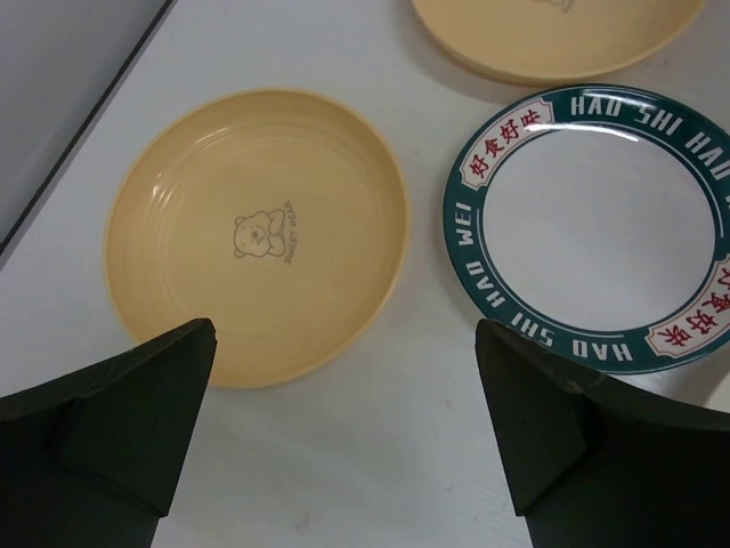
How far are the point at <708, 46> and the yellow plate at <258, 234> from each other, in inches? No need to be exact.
~13 inches.
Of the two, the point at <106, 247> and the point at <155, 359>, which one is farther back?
The point at <106, 247>.
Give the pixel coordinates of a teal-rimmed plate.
<600, 227>
